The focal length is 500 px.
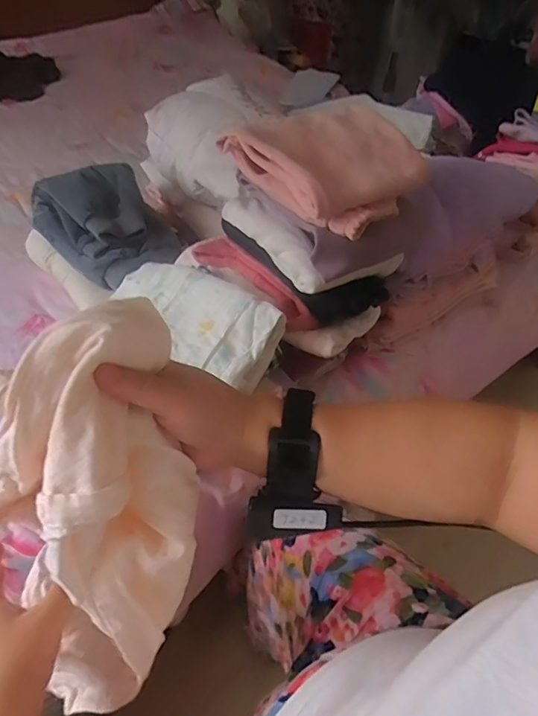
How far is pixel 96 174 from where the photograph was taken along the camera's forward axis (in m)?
0.878

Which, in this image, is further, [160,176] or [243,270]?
[160,176]

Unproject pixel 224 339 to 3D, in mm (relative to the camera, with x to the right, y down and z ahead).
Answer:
(-54, -23, 608)

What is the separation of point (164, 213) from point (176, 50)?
1113 millimetres

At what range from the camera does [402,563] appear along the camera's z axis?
0.527 m

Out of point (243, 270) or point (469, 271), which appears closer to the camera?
point (243, 270)

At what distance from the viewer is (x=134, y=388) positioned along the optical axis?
0.311m

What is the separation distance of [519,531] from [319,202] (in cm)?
37.3

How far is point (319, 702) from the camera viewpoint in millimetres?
339

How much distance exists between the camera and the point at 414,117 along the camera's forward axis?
3.467 feet

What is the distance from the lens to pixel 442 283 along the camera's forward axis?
86.5 cm

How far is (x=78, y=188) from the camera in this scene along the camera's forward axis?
84.5 cm

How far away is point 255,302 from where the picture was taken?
0.610 metres

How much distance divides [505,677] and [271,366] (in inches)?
18.60

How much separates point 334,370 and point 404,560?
326 millimetres

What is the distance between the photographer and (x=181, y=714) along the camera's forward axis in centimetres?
92.9

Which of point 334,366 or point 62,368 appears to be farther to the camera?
point 334,366

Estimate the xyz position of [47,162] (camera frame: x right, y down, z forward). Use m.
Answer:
(-0.604, -0.533, 1.355)

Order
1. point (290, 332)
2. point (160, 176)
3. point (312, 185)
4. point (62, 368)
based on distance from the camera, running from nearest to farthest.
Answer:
point (62, 368) < point (312, 185) < point (290, 332) < point (160, 176)

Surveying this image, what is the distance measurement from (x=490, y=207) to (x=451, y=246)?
111mm

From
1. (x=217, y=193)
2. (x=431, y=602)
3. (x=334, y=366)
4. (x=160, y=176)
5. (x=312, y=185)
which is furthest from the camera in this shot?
(x=160, y=176)

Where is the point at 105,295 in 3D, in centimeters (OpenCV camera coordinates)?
(-27.3, -10.5, 83.1)

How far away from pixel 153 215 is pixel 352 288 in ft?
1.438
